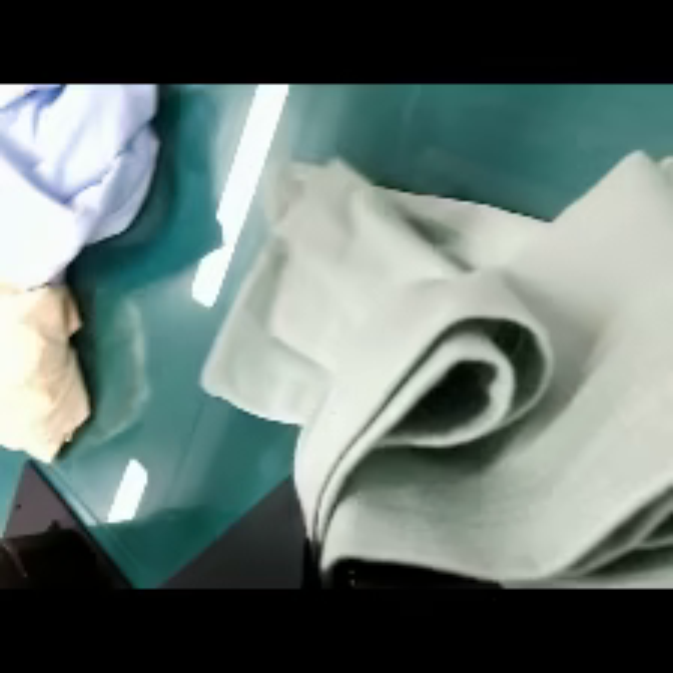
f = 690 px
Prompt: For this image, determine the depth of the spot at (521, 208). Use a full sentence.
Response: Relative to the camera, the spot at (521, 208) sits at a depth of 38.2 centimeters.

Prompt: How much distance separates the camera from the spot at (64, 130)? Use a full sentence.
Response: Along the camera's viewing axis, the spot at (64, 130) is 55.7 centimeters out.

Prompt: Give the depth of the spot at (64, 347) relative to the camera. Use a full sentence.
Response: The camera sees the spot at (64, 347) at a depth of 66.9 centimeters.

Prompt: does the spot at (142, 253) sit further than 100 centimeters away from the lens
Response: nope

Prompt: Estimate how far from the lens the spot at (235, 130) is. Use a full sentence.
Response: The camera depth at the spot at (235, 130) is 53.1 centimeters.

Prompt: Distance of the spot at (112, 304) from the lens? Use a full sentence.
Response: The depth of the spot at (112, 304) is 65.4 centimeters.

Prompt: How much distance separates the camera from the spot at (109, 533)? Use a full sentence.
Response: The spot at (109, 533) is at a depth of 66.9 centimeters.

